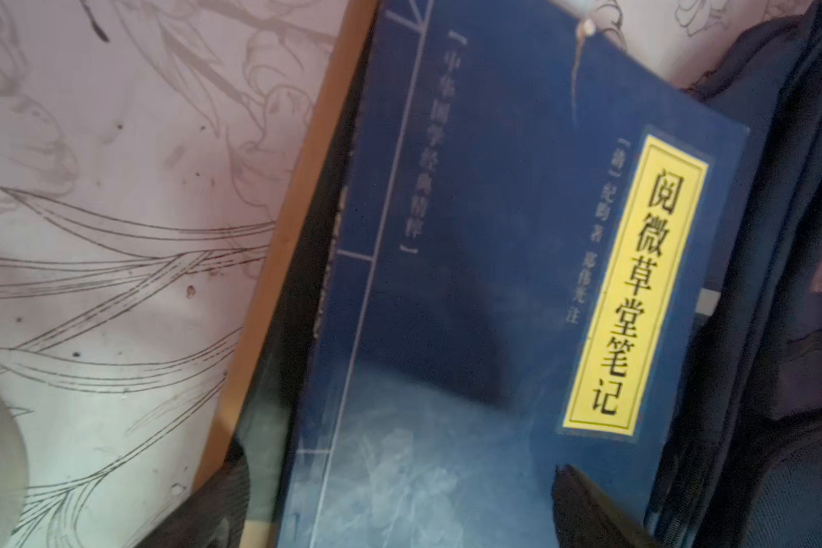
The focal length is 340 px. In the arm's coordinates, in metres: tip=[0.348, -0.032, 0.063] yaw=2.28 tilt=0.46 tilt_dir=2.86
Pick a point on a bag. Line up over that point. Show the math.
Bag: at (799, 340)
Where the gripper would land: (391, 477)
Offset right in the image ≈ 0.219 m
Offset up in the image ≈ 0.007 m
Image right, in the arm's axes = (cos(yaw), sin(yaw)) = (cos(2.28), sin(2.28)) = (-0.651, 0.759)
Image up, in the arm's axes = (-sin(yaw), cos(yaw)) = (-0.759, -0.651)
Move = offset right · image right + offset up · image up = 0.219 · (-0.651, 0.759) + 0.007 · (-0.759, -0.651) = (-0.148, 0.162) m
Target = tip + move = (0.348, -0.032) + (-0.148, 0.162) = (0.200, 0.130) m
Distance to move = √((-0.148)² + 0.162²) = 0.219 m
Lined up before moving (within 0.02 m)? 0.219 ≥ 0.02, so no
